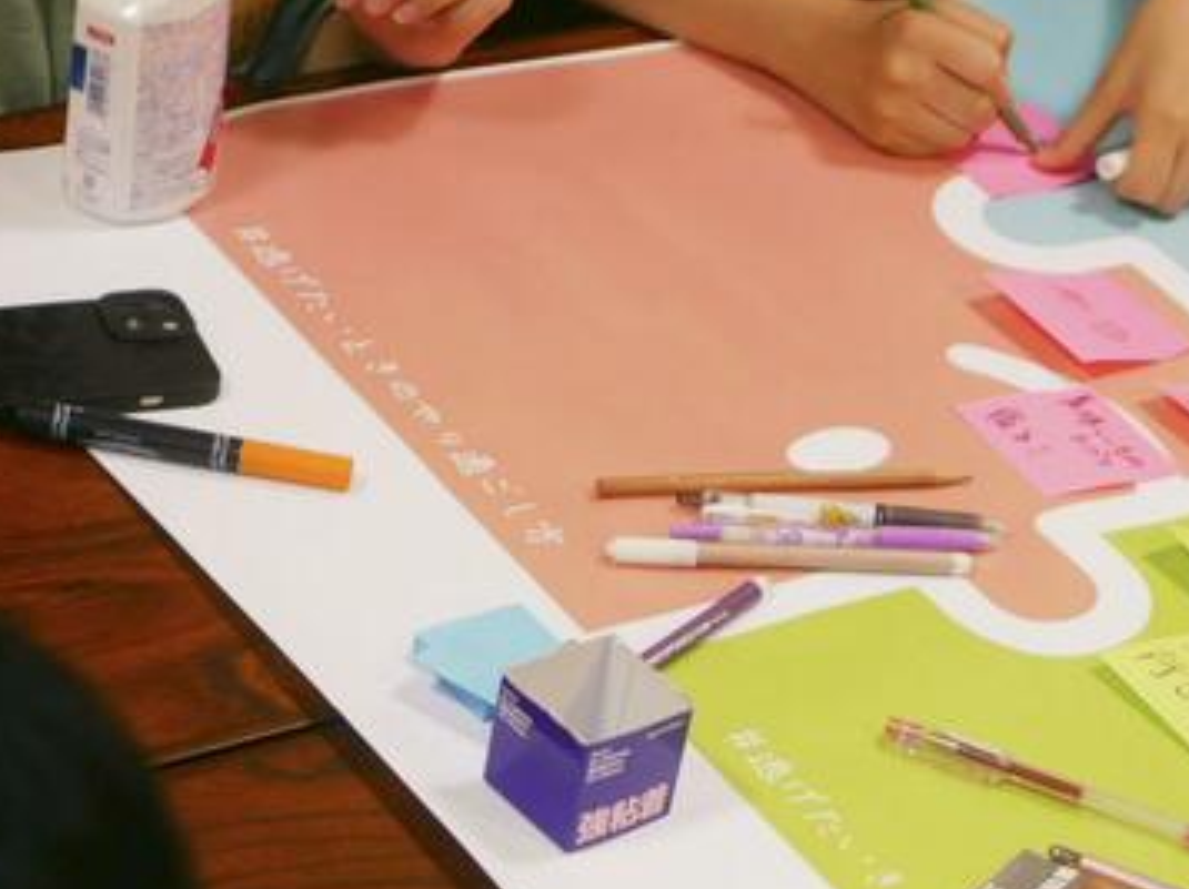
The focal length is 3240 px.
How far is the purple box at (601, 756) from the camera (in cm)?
121.5
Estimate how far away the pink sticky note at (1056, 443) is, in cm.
149.1
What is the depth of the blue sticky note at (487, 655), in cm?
129.7
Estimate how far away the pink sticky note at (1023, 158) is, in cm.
168.3
